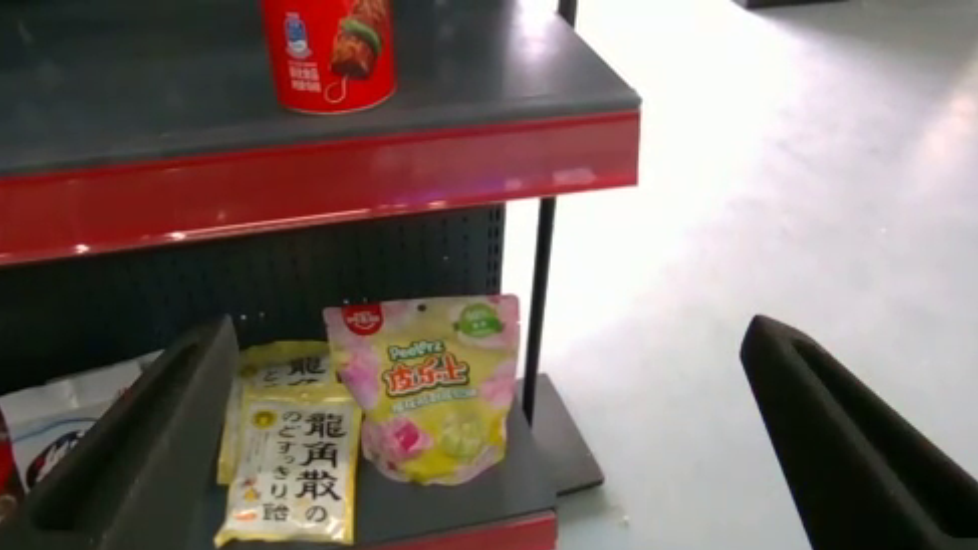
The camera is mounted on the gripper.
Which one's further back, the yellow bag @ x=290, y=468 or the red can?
yellow bag

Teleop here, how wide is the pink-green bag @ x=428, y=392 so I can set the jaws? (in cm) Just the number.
15.1

